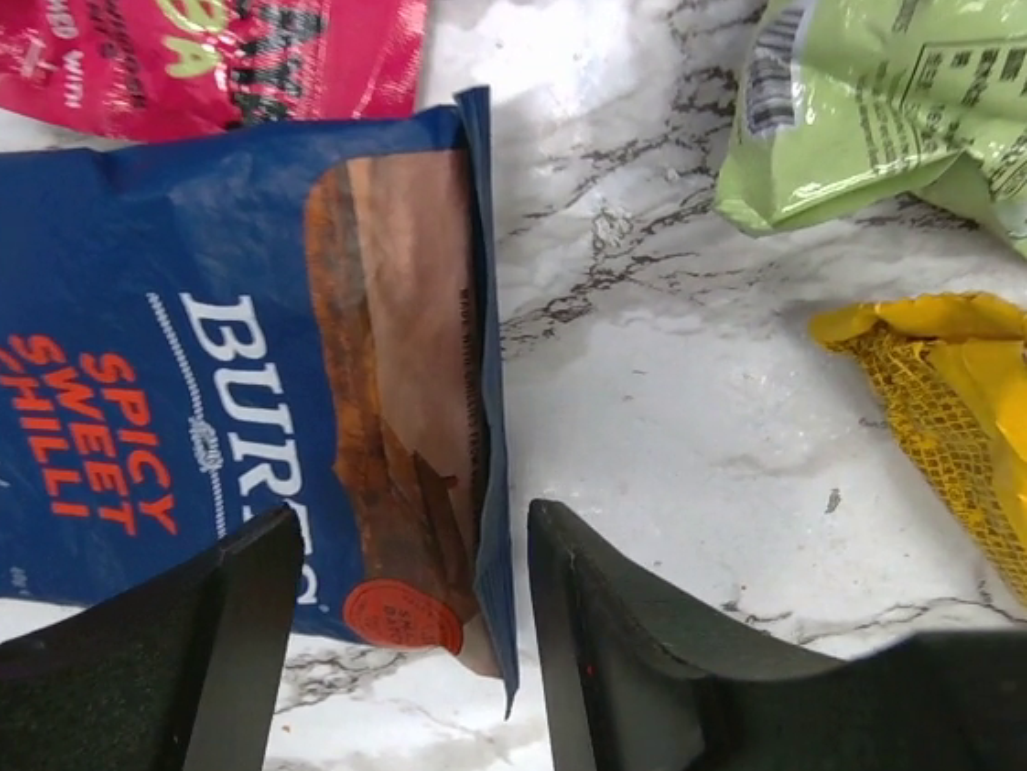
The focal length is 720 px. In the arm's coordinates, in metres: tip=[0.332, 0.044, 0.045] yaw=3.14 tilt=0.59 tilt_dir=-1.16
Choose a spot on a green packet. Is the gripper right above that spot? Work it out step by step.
Green packet: pixel (883, 88)
Where the gripper would land: (416, 511)
Offset right in the image ≈ 0.075 m
Offset up in the image ≈ 0.080 m
Image right, in the arm's axes = (cos(yaw), sin(yaw)) = (cos(3.14), sin(3.14)) = (-1.000, 0.002)
Image up, in the arm's axes = (-sin(yaw), cos(yaw)) = (-0.002, -1.000)
Move = offset right × image right + offset up × image up = 0.075 × (-1.000, 0.002) + 0.080 × (-0.002, -1.000) = (-0.075, -0.080) m
Target = tip + move = (0.332, 0.044) + (-0.075, -0.080) = (0.257, -0.036) m
Distance to move = √((-0.075)² + (-0.080)²) = 0.110 m
Lined up (within 0.02 m)? 0.110 ≥ 0.02, so no
